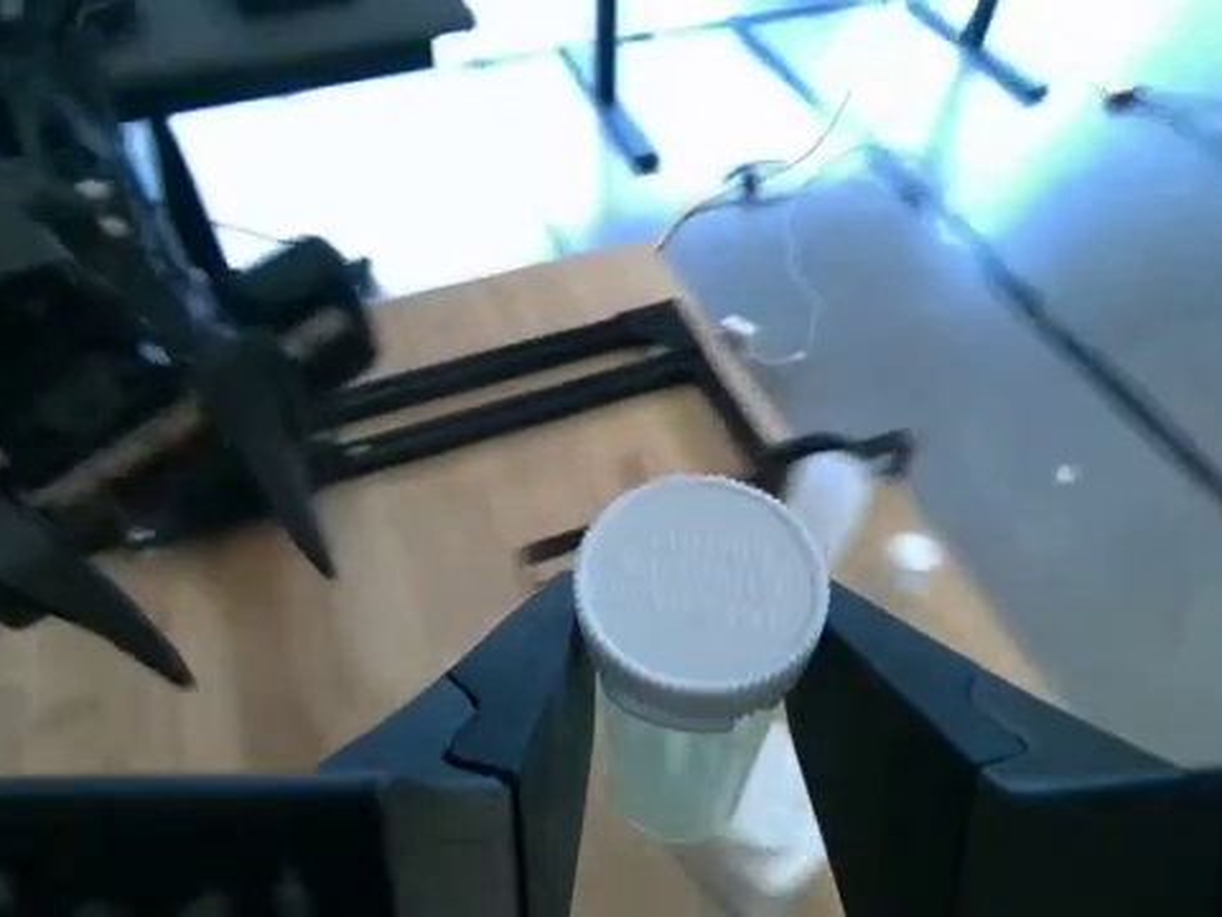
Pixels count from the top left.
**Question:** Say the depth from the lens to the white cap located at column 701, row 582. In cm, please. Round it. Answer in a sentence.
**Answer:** The white cap located at column 701, row 582 appears at a camera distance of 8cm.

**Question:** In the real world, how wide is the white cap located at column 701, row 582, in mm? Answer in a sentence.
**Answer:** The real width of the white cap located at column 701, row 582 is roughly 25mm.

